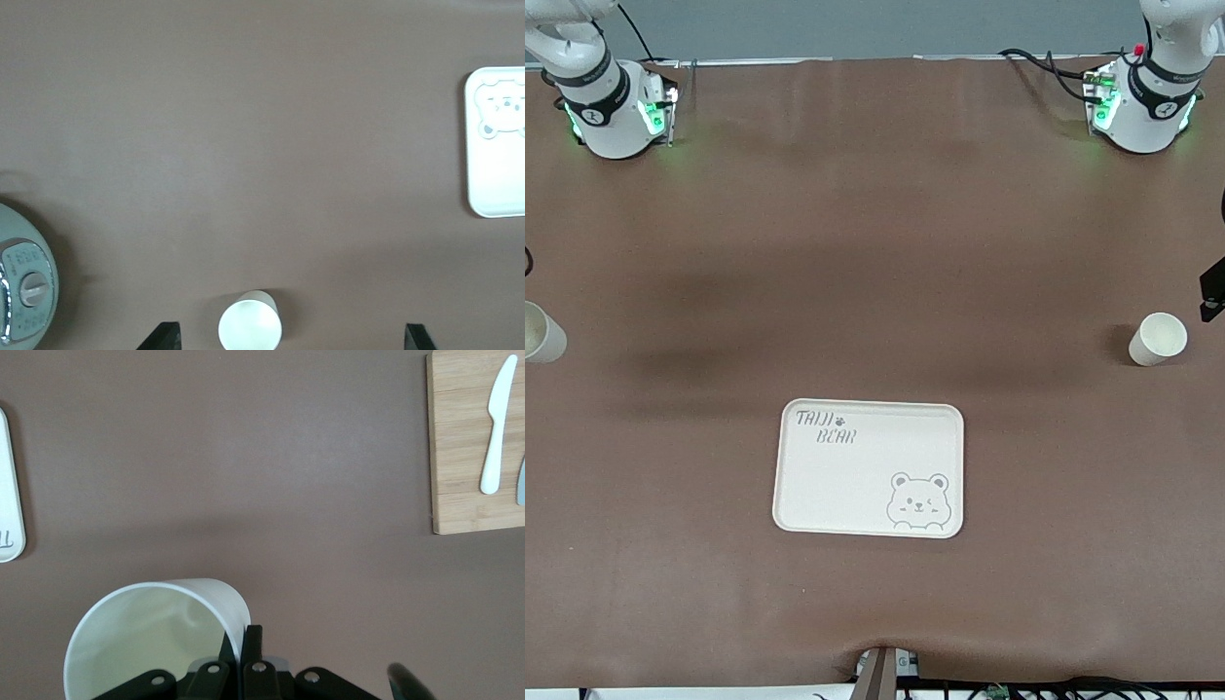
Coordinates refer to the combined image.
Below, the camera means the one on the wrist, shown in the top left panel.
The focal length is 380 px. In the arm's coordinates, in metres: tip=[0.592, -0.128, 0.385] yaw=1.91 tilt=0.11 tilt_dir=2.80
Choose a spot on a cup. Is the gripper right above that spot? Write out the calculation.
Cup: pixel (249, 327)
Where the gripper would land: (291, 242)
Offset right in the picture ≈ -0.055 m
Offset up in the picture ≈ -0.095 m
Picture right, in the arm's axes = (cos(yaw), sin(yaw)) = (cos(1.91), sin(1.91)) = (-0.333, 0.943)
Picture up, in the arm's axes = (-sin(yaw), cos(yaw)) = (-0.943, -0.333)
Move = offset right × picture right + offset up × picture up = -0.055 × (-0.333, 0.943) + (-0.095) × (-0.943, -0.333) = (0.108, -0.020) m
Goal = tip + move = (0.592, -0.128) + (0.108, -0.020) = (0.700, -0.148) m
Distance to move = √(0.108² + (-0.020)²) = 0.110 m
Lined up (within 0.02 m)? 0.110 ≥ 0.02, so no
